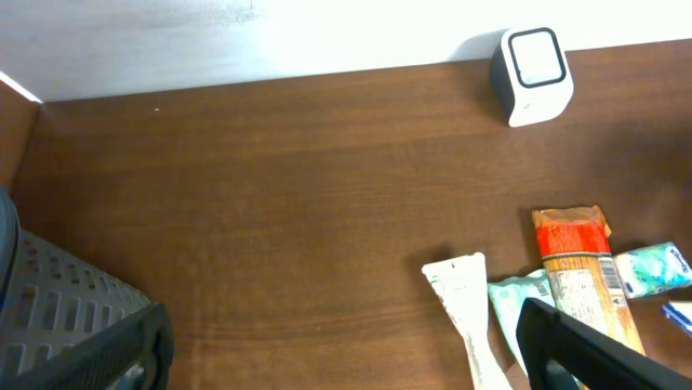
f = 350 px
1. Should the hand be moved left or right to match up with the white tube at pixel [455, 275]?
right
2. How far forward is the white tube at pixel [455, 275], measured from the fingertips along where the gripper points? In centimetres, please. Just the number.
27.6
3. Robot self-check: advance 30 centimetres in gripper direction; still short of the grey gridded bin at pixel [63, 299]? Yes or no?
No.
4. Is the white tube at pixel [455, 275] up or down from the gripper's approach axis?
down
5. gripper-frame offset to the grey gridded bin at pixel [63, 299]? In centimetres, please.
left 22.4, down 12.2, forward 13.9
